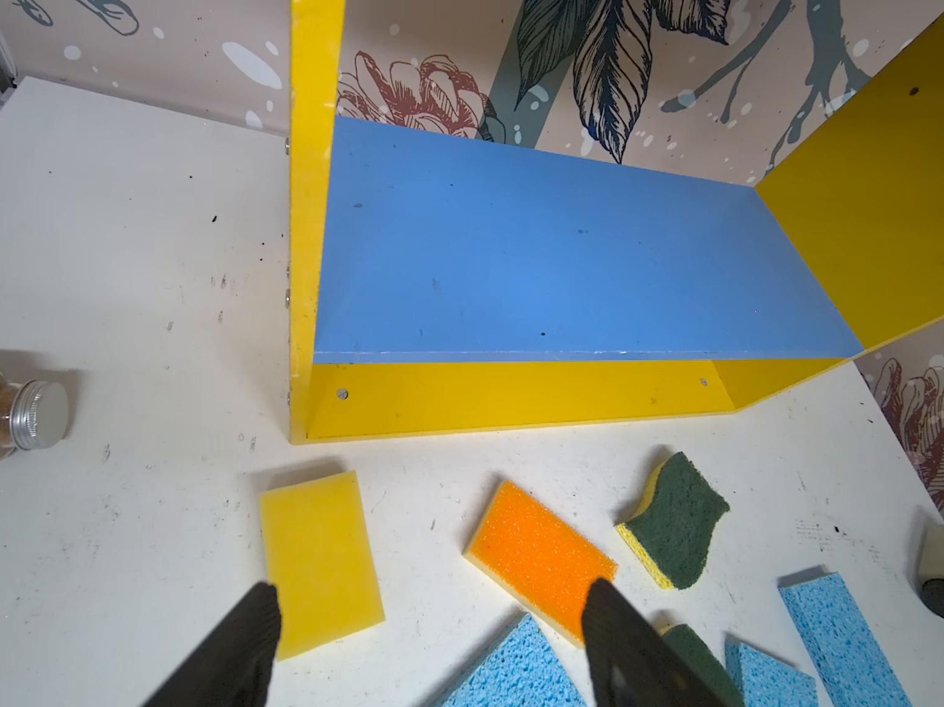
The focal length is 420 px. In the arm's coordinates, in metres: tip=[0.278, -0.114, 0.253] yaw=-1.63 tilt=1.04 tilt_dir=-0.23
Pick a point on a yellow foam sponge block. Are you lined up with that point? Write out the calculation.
Yellow foam sponge block: pixel (322, 574)
Where the gripper would land if lowered straight down: (330, 622)
Offset right in the picture ~ -0.009 m
Offset up in the picture ~ 0.027 m
Picture right, in the arm's axes = (cos(yaw), sin(yaw)) = (cos(-1.63), sin(-1.63)) = (-0.059, -0.998)
Picture up, in the arm's axes = (-sin(yaw), cos(yaw)) = (0.998, -0.059)
Move = offset right * picture right + offset up * picture up = -0.009 * (-0.059, -0.998) + 0.027 * (0.998, -0.059) = (0.027, 0.007) m
New position = tip + move = (0.278, -0.114) + (0.027, 0.007) = (0.305, -0.107) m
Length of the move = sqrt(0.027**2 + 0.007**2) = 0.028 m
Lined up (within 0.02 m)? 0.028 >= 0.02, so no
